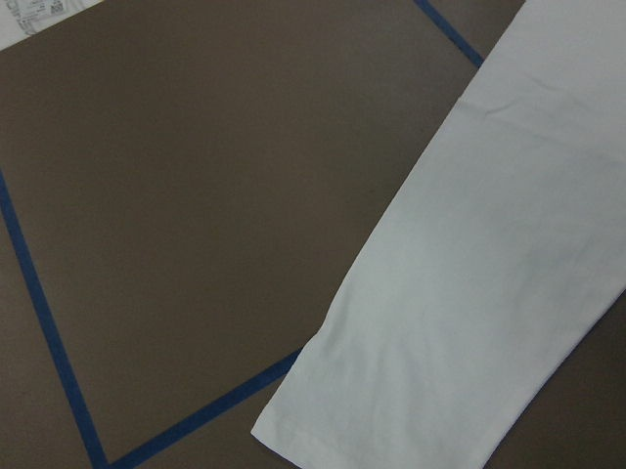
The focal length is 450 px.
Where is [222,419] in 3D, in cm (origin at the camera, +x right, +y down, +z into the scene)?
(-6.0, 12.0, 29.8)

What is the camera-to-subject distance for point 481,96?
36.9 cm

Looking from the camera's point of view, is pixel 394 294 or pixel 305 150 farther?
pixel 305 150

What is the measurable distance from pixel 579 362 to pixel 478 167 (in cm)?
15.2

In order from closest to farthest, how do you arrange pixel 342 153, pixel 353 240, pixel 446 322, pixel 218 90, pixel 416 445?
pixel 416 445 → pixel 446 322 → pixel 353 240 → pixel 342 153 → pixel 218 90

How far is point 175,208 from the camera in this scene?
35.5 centimetres

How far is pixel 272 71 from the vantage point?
39.5 cm

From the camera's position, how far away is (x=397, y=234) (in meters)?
0.333

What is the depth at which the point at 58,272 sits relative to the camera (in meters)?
0.344

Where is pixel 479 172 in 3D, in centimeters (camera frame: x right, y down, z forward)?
(12.6, -4.9, 34.5)

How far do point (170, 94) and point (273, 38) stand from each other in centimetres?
10.4

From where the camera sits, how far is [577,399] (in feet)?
0.935

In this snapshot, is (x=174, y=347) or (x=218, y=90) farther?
(x=218, y=90)

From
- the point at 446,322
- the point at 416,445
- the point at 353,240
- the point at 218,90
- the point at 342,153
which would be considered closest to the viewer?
the point at 416,445

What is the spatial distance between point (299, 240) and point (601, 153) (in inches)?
9.32

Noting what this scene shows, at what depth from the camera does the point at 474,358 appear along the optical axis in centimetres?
29.9

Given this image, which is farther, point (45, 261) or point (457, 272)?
point (45, 261)

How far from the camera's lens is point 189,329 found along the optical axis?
1.052ft

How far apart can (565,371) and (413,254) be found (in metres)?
0.122

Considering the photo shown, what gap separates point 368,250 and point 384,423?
11.7 centimetres

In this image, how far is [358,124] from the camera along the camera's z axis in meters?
0.369

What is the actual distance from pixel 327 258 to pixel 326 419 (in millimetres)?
109

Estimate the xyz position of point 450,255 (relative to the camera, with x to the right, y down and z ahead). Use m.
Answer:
(0.098, 0.013, 0.325)
